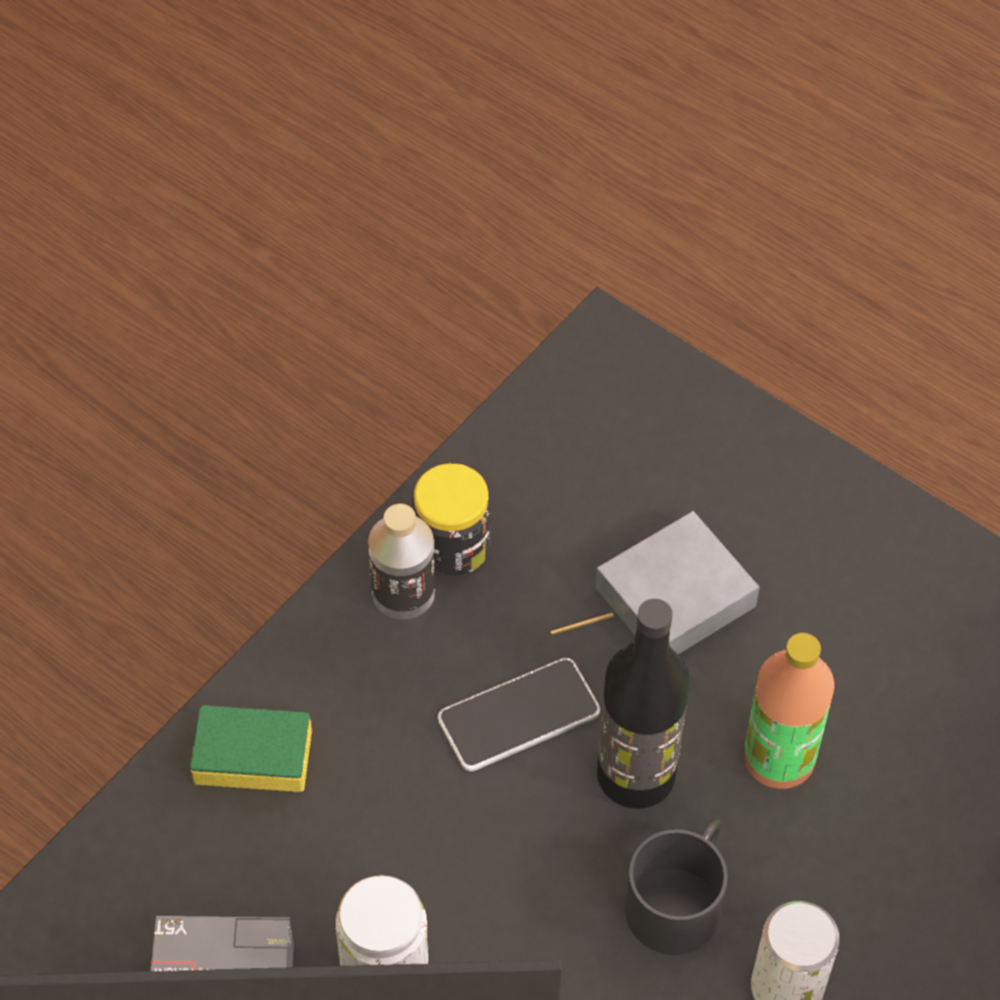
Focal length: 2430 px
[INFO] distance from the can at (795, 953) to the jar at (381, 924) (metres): 0.36
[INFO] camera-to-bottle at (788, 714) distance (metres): 2.21
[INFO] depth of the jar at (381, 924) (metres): 2.11
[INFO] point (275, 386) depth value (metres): 3.65
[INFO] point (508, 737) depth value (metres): 2.35
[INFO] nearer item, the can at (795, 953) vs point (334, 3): can at (795, 953)
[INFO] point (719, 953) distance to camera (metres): 2.23
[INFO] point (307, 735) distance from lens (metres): 2.32
